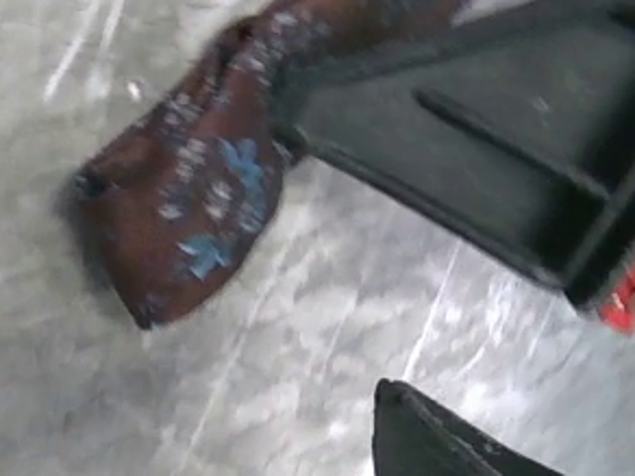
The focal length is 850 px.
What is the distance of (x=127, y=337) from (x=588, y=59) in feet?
0.395

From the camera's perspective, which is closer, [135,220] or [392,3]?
[135,220]

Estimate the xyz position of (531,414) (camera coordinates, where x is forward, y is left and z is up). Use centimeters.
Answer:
(35.3, -8.5, -7.1)

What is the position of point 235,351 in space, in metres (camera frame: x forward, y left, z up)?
(0.223, 0.022, -0.030)

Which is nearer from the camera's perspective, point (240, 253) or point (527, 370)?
point (240, 253)

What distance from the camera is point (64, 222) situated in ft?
0.586

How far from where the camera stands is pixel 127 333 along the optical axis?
19.5cm

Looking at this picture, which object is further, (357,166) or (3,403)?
(357,166)

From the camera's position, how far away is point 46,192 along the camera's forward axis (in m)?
0.174

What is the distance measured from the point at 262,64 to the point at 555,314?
0.209 m

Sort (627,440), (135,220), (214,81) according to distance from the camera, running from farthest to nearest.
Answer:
(627,440) > (214,81) > (135,220)

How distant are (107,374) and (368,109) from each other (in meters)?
0.086

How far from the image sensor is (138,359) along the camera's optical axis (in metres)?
0.199

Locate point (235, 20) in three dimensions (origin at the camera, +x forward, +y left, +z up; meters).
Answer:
(0.205, 0.020, 0.051)

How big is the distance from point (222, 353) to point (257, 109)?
7.1cm

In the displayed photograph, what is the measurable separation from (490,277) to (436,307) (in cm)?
3.3

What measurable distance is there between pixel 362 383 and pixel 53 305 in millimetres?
116

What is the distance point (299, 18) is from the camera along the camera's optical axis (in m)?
0.208

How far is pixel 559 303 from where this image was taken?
35.5 centimetres

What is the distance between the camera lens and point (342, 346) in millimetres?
257

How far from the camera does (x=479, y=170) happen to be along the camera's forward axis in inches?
8.11

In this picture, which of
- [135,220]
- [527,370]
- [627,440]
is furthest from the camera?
[627,440]

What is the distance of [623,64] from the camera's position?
199 millimetres
